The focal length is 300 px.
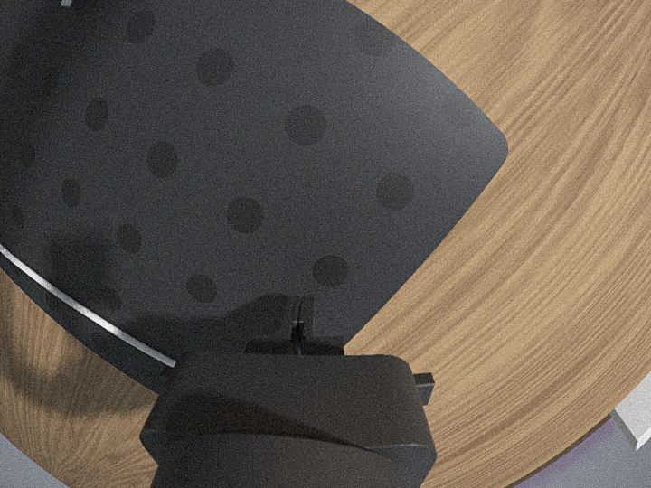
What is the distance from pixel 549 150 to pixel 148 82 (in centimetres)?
19.2

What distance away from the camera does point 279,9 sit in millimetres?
95

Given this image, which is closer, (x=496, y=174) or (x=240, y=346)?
(x=496, y=174)

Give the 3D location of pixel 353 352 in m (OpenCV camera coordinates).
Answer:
(0.016, 0.061, 0.161)

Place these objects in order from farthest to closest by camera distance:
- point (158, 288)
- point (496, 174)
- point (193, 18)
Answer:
point (158, 288), point (496, 174), point (193, 18)

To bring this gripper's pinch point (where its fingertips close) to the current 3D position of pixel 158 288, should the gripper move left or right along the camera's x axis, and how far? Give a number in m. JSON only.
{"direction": "left", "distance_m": 0.078}

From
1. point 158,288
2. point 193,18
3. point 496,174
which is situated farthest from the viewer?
point 158,288

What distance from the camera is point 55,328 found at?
0.160 m

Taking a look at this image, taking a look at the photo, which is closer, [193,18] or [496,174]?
[193,18]

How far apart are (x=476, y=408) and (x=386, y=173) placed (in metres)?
0.194

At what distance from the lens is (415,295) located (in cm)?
14.7

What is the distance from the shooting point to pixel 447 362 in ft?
0.546

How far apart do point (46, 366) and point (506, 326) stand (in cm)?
38.0

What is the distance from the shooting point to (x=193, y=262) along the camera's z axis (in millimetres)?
137

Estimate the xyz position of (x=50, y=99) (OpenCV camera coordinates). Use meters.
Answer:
(-0.148, -0.078, 0.101)

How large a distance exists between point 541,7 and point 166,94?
7.23 inches

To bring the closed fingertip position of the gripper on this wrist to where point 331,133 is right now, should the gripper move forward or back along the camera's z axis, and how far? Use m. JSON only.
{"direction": "back", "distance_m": 0.018}

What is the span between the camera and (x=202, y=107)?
0.362ft

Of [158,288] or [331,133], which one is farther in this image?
[158,288]

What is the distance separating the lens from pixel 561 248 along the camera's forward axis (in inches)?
5.43

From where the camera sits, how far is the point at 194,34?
97mm

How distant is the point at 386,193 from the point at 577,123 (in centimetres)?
11.6

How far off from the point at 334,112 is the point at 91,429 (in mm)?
384

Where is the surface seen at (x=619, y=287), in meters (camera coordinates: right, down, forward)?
(0.227, 0.034, 0.152)

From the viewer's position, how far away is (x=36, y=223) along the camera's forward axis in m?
0.127

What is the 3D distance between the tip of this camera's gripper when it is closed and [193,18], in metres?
0.140

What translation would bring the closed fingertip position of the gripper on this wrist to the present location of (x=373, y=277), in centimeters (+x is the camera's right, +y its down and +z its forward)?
(3.4, -1.5, 0.8)
